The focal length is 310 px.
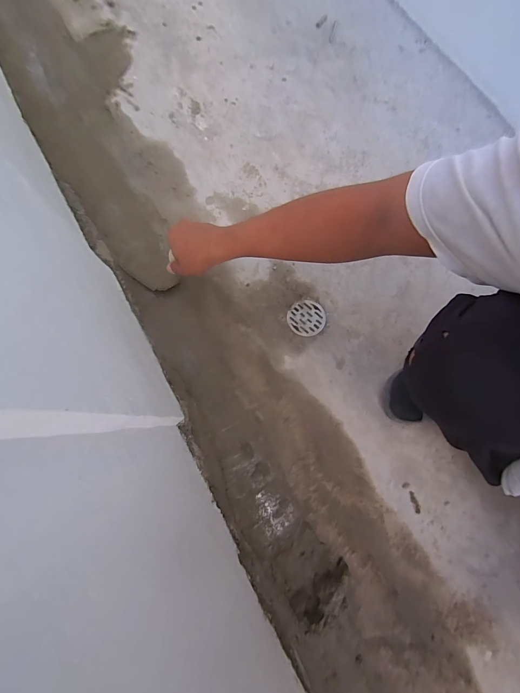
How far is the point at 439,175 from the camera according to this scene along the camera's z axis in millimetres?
276

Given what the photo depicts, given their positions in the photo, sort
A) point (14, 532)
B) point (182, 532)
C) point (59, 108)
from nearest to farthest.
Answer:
1. point (14, 532)
2. point (182, 532)
3. point (59, 108)

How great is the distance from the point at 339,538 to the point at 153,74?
3.511ft

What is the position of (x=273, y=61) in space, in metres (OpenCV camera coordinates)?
(0.032, -0.687, 0.748)

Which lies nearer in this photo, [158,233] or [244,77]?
[158,233]

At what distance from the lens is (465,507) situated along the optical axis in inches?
20.99

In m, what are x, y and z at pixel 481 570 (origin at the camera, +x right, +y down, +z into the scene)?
(0.359, 0.364, 0.504)

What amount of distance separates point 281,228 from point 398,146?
0.481 metres

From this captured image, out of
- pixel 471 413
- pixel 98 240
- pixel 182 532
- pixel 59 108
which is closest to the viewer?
pixel 471 413

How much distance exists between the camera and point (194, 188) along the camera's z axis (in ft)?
2.182

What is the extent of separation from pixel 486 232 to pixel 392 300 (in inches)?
15.57

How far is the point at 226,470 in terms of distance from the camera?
532 mm

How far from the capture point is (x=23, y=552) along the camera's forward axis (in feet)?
1.246

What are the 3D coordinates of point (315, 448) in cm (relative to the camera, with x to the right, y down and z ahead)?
(9.8, 18.0, 54.5)

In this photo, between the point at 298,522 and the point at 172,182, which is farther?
the point at 172,182

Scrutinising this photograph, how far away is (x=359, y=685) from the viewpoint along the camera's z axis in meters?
0.459

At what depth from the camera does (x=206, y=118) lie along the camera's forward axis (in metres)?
0.713

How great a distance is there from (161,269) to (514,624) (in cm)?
85.1

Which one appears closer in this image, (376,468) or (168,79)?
(376,468)

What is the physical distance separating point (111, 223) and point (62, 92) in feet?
1.176

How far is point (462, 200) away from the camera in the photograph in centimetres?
24.8

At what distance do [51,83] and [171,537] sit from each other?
980mm

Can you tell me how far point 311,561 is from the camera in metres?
0.497
